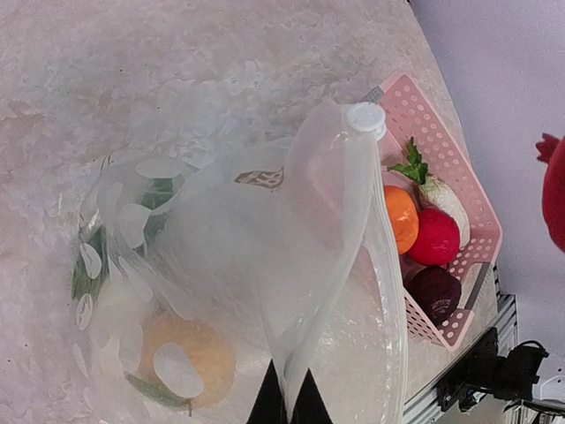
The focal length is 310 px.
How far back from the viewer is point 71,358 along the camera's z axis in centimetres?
22.3

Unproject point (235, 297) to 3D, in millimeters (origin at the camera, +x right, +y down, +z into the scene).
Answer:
(-44, 78, 278)

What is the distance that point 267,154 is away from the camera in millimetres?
329

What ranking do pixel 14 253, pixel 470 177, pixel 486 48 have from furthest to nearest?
pixel 486 48
pixel 470 177
pixel 14 253

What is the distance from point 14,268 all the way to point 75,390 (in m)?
0.129

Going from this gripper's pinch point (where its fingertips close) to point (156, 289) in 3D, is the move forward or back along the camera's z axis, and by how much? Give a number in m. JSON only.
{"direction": "forward", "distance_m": 0.186}

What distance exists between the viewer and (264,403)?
2.59 inches

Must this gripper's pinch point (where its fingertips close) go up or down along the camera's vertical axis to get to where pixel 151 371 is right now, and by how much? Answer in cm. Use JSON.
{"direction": "down", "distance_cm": 10.8}

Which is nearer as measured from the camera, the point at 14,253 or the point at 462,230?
the point at 14,253

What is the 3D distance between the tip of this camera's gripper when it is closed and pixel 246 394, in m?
0.242

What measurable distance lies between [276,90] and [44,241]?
0.296 metres

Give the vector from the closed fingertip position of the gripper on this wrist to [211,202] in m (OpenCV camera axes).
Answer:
(-0.074, -0.061, 0.215)

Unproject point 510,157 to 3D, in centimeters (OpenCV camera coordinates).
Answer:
(44.8, -10.9, 49.6)

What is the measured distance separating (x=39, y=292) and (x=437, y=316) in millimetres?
434

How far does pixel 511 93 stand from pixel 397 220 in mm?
412

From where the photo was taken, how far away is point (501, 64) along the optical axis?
45.0 centimetres

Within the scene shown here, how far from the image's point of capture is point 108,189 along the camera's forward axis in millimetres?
262

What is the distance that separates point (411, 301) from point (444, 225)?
116mm

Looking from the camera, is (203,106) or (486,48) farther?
(486,48)

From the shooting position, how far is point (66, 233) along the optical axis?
0.238 metres

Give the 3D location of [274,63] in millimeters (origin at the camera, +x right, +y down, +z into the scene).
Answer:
(-11, -182, 350)

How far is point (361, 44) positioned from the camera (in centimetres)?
42.1

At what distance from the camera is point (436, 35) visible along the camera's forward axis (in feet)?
1.797

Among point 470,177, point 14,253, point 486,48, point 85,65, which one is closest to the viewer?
point 14,253

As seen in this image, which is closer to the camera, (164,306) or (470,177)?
(164,306)

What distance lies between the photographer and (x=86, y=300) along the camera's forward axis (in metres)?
0.242

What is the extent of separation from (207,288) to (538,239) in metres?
0.614
